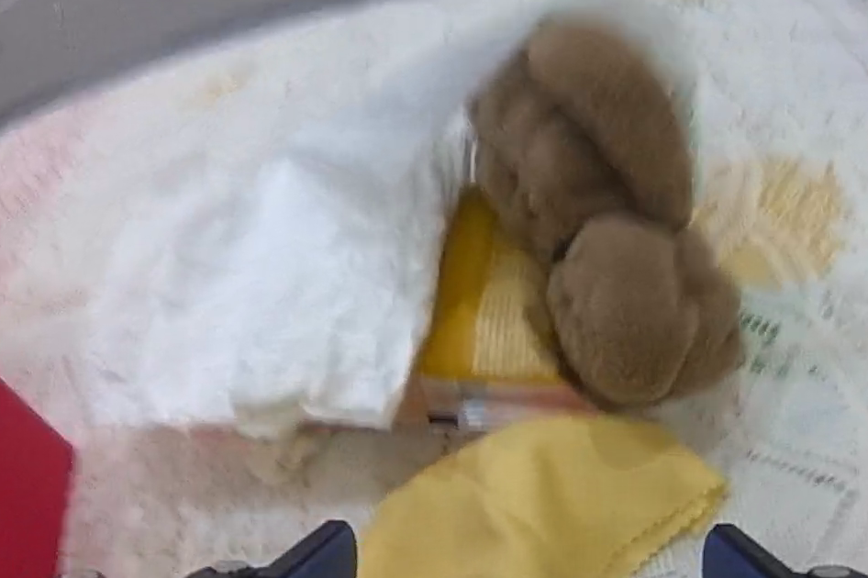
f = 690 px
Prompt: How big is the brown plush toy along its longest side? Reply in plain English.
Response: My estimate is 4.1 in.

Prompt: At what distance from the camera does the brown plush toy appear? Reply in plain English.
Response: 6.9 in from the camera.

